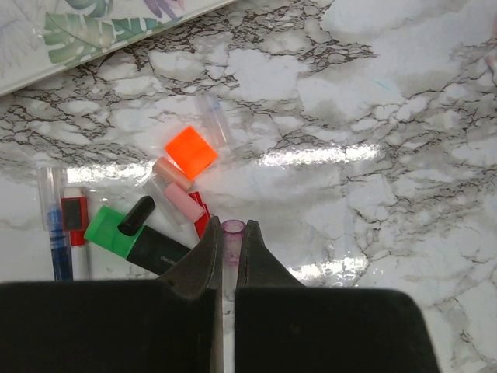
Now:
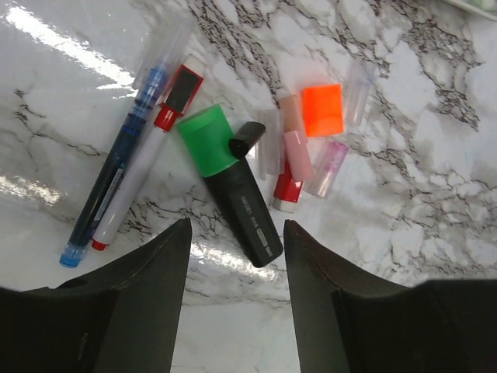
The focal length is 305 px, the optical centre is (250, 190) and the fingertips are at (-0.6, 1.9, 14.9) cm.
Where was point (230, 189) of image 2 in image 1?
[146, 258]
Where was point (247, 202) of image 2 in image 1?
[168, 258]
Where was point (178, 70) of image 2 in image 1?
[61, 203]
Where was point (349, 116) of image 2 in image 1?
[220, 138]
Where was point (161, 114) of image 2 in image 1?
[71, 236]
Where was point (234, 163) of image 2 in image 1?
[135, 239]
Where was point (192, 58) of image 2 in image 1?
[66, 189]
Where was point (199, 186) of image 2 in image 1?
[133, 265]
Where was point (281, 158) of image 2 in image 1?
[178, 209]
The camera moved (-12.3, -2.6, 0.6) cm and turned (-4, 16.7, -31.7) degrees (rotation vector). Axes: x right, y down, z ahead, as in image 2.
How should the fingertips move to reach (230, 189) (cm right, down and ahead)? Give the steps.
Same point in image 1: (146, 258)
Lens distortion: small
Without the rotation = (146, 258) rotated by (4, -16.7, 31.7) degrees = (19, 145)
Shift in x = 19 − 230 = -211 px
Pixels from centre = 19 − 250 = -231 px
Depth = (focal length × move right − pixels from centre × move ahead) ÷ shift = (305 × (-12.3) − (-231) × 0.6) ÷ (-211) = (-3751.5 − (-138.6)) ÷ (-211) = -3612.9 ÷ (-211) = 17.1 cm
Right of the camera = (x − centre x) × depth ÷ focal length = (230 − 250) × 17.1 ÷ 305 = -1.1 cm
Down from the camera = (y − centre y) × depth ÷ focal length = (189 − 190) × 17.1 ÷ 305 = -0.1 cm
From the fingertips = (right, down, depth) − fingertips = (-1.1, -0.1, 17.1) − (-0.6, 1.9, 14.9) = (-0.5, -2.0, 2.2) cm
Between the fingers? no
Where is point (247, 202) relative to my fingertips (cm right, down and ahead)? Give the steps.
Same point in image 1: (168, 258)
Lens distortion: small
Without the rotation = (168, 258) rotated by (4, -16.7, 31.7) degrees = (45, 159)
Shift in x = 45 − 247 = -202 px
Pixels from centre = 45 − 250 = -205 px
Depth = (focal length × move right − pixels from centre × move ahead) ÷ shift = (305 × (-12.3) − (-205) × 0.6) ÷ (-202) = (-3751.5 − (-123)) ÷ (-202) = -3628.5 ÷ (-202) = 18.0 cm
Right of the camera = (x − centre x) × depth ÷ focal length = (247 − 250) × 18.0 ÷ 305 = -0.2 cm
Down from the camera = (y − centre y) × depth ÷ focal length = (202 − 190) × 18.0 ÷ 305 = 0.7 cm
From the fingertips = (right, down, depth) − fingertips = (-0.2, 0.7, 18.0) − (-0.6, 1.9, 14.9) = (0.4, -1.2, 3.1) cm
Between the fingers? no
